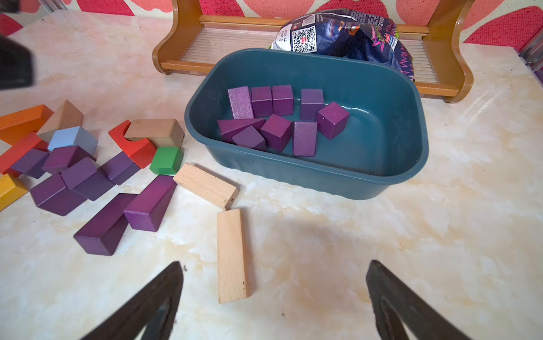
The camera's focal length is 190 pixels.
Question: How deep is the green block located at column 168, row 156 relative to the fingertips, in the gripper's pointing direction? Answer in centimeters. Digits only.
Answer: 15.6

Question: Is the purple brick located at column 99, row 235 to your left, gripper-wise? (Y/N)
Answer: Y

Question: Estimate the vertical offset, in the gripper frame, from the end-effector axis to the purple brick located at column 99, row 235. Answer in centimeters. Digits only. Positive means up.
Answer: -5.3

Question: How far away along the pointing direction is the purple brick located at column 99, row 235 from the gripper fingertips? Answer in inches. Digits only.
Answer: 2.8

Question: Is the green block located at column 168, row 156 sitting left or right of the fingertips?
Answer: left

